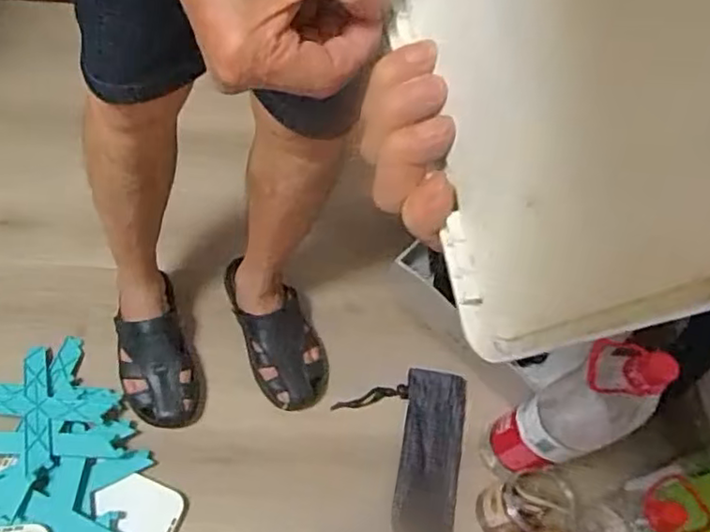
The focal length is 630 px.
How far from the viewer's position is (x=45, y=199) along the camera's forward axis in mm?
1038

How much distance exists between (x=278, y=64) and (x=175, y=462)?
68.6cm

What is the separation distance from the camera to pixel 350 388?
0.990m

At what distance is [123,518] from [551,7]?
709 millimetres

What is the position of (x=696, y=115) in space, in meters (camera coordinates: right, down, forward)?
(0.095, -0.042, 0.212)

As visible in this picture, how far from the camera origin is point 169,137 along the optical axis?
25.50 inches

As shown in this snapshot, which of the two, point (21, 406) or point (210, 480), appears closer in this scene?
point (21, 406)

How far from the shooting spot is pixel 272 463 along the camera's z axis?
0.882 meters

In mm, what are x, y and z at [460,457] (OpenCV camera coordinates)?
(138, 267, 898)

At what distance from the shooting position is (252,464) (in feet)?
2.865

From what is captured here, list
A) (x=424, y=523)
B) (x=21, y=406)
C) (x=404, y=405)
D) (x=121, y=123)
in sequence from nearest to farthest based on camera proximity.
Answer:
(x=121, y=123)
(x=21, y=406)
(x=424, y=523)
(x=404, y=405)

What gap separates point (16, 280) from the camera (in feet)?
3.158

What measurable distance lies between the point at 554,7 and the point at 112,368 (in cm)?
73.8

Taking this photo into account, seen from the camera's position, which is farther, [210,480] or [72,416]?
[210,480]

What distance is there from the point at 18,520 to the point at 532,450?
2.024 feet

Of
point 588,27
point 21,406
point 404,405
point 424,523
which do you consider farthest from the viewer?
point 404,405

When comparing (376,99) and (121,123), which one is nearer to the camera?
(376,99)

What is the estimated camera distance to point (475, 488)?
2.891ft

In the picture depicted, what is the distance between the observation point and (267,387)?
85.3cm

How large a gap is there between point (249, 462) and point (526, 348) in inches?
27.28

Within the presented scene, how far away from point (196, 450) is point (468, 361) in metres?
0.419

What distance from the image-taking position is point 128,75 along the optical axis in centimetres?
51.4

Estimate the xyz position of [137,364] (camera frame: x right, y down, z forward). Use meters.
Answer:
(-0.293, 0.133, 0.802)
